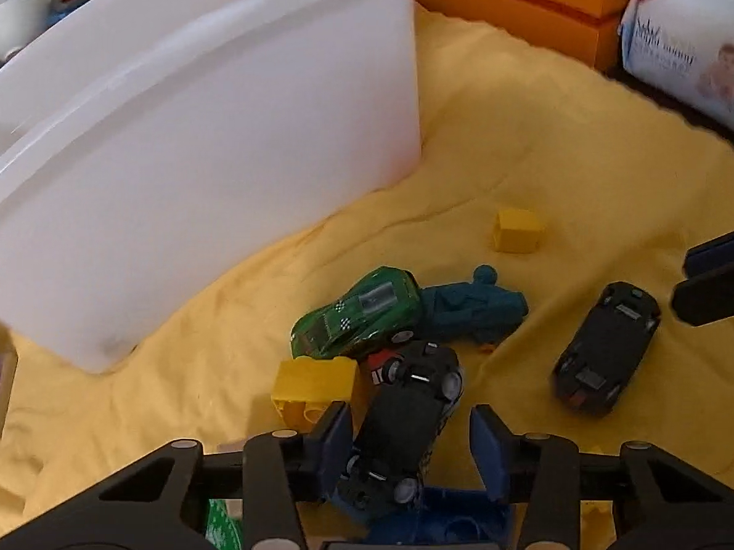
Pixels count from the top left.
<question>Gust hitting the white plastic bin near (233, 92) on its outward-facing side: would it move right or left in the photo?</question>
<answer>Right</answer>
<question>Should a person facing the camera turn right to look at the yellow block near (518, 231)?</question>
<answer>No</answer>
